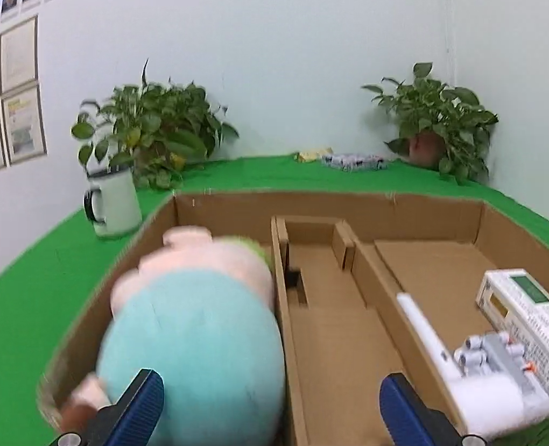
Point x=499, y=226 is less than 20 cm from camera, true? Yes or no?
no
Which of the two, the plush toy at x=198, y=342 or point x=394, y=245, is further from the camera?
Farther: point x=394, y=245
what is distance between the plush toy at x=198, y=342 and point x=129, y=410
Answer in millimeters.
Close to 56 mm.
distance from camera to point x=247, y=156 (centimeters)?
Close to 120.7 cm.
